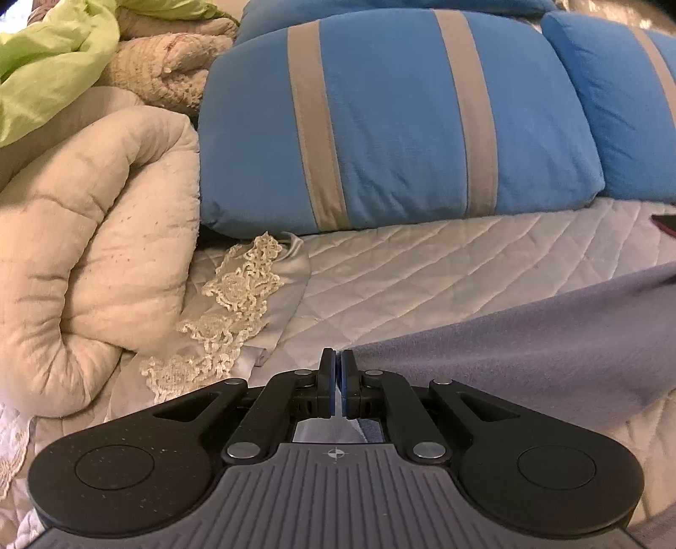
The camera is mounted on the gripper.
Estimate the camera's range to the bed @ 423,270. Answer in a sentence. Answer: It's 31.4 centimeters away.
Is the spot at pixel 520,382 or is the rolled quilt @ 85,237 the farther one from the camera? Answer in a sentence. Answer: The rolled quilt @ 85,237 is the more distant one.
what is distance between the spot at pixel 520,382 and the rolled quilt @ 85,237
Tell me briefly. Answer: Roughly 40.1 centimeters.
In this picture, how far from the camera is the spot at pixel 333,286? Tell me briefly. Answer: Somewhere near 32.6 centimeters.
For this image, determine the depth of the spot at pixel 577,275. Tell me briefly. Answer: Looks like 22.9 centimeters.
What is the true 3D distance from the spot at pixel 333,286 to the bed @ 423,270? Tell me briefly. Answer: 9.5 centimeters
